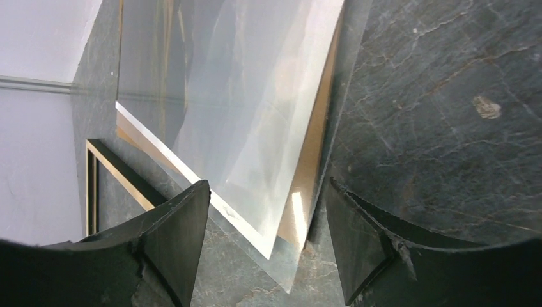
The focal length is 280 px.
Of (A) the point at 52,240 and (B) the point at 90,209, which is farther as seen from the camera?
(A) the point at 52,240

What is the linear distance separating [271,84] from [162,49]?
0.192 metres

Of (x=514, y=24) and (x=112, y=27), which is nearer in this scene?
(x=514, y=24)

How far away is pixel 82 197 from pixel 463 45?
0.933m

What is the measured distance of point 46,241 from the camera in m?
0.789

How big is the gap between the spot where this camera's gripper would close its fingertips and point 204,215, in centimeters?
3.6

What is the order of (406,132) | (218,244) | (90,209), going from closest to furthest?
(406,132) < (218,244) < (90,209)

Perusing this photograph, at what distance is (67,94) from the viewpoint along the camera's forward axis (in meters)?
0.886

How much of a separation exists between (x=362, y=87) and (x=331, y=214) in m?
0.066

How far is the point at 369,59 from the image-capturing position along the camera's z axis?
0.138 metres

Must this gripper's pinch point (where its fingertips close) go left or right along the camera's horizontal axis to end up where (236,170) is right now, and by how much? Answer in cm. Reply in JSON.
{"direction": "left", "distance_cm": 2.5}

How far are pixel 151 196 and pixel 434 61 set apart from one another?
0.320 m

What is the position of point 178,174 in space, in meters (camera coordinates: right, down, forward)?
(-0.100, 0.022, 0.303)

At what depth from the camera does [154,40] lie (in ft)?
1.072

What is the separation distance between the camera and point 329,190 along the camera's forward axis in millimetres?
136

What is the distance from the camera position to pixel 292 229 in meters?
0.174

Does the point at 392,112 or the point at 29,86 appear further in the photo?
the point at 29,86

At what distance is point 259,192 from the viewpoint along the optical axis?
197 millimetres

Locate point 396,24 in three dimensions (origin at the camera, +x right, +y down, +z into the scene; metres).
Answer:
(0.059, -0.060, 0.128)

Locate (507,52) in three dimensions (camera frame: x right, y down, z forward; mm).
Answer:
(87, -37, 100)

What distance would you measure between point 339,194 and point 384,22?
0.085m

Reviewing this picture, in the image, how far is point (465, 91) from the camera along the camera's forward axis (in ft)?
0.359

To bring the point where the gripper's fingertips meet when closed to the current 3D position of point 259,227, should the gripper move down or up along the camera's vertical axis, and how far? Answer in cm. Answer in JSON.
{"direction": "down", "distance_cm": 3.5}

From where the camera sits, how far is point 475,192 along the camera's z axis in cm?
10.8

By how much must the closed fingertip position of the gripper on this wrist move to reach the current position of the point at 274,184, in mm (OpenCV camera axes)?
(5, 3, 35)

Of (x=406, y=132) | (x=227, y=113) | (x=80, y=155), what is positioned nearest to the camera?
(x=406, y=132)

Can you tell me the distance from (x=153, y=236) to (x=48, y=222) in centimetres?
96.4
